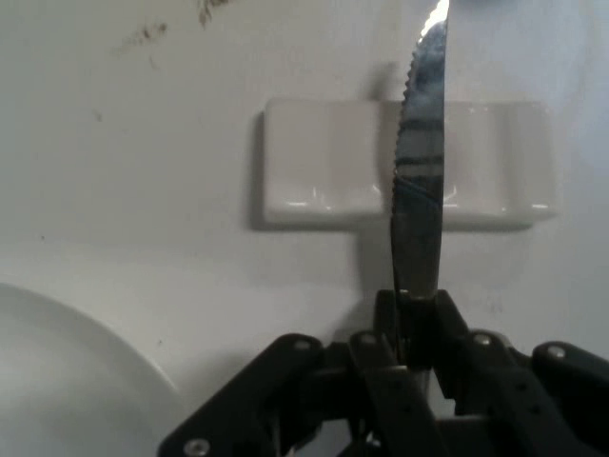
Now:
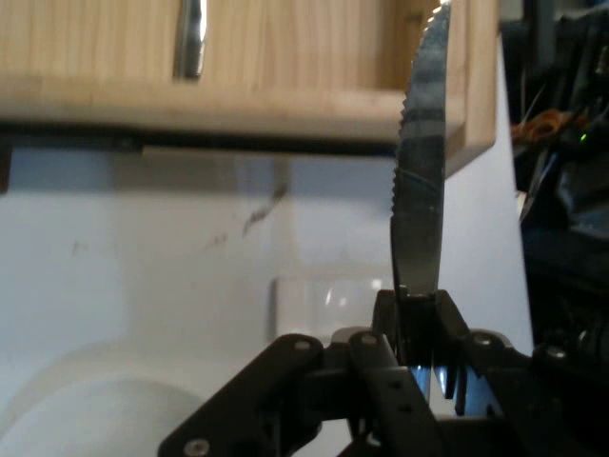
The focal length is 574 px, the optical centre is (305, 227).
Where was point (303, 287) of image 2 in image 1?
[317, 119]
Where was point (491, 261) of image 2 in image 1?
out of view
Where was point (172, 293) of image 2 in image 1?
[58, 131]
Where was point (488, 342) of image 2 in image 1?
on the gripper
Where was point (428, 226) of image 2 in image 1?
moved
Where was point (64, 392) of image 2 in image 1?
out of view
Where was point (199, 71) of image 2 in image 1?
out of view
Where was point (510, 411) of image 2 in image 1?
on the gripper
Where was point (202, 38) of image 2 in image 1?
out of view
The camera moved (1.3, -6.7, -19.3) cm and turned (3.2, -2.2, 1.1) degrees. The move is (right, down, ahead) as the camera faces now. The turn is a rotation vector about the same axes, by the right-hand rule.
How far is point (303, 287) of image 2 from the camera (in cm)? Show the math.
In image 1: (317, 119)
Lens distortion: small
With the camera's turn undone = (317, 119) rotated by (-3.2, 2.2, -1.1) degrees = (337, 151)
Disparity in y = 151 - 287 = -136 px
Pixels from centre = 151 - 227 = -76 px
Depth = (focal length · move down - pixels from centre · move ahead) / disparity = (574 · (-6.7) - (-76) · (-19.3)) / (-136) = (-3845.8 - 1466.8) / (-136) = -5312.6 / (-136) = 39.1 cm
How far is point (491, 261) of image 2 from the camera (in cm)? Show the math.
In image 1: out of view, so can't triangulate
Depth by eye ≈ 41.9 cm
